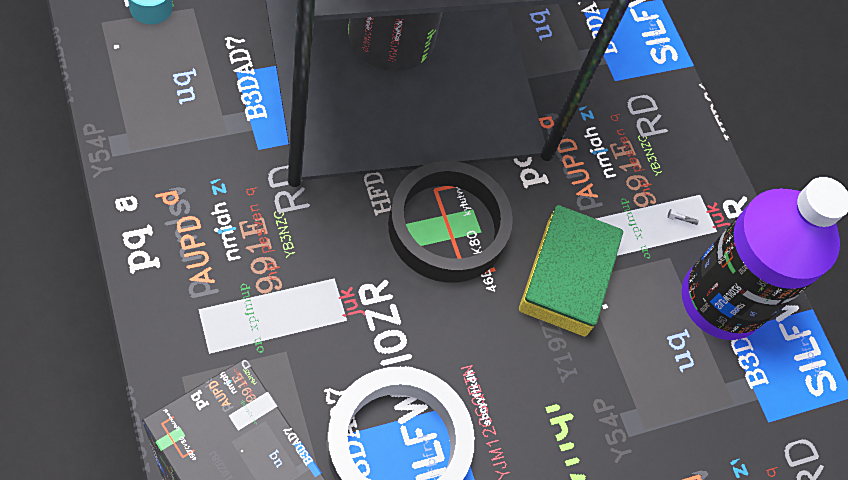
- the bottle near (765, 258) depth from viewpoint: 28 inches
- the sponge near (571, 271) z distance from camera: 31 inches
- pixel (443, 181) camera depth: 33 inches
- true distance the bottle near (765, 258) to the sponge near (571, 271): 6 inches
